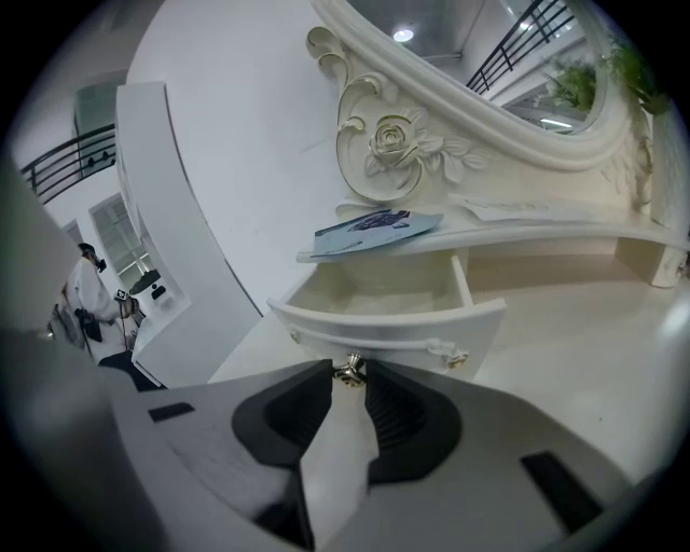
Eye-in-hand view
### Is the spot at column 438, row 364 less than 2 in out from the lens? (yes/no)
No

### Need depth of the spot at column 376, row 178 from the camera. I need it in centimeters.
20.7 cm

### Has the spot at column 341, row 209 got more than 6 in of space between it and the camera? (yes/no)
Yes

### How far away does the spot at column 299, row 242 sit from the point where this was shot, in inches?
17.1 in

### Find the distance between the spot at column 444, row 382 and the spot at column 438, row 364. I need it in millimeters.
37 mm

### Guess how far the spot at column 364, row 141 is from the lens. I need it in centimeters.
18.3 cm

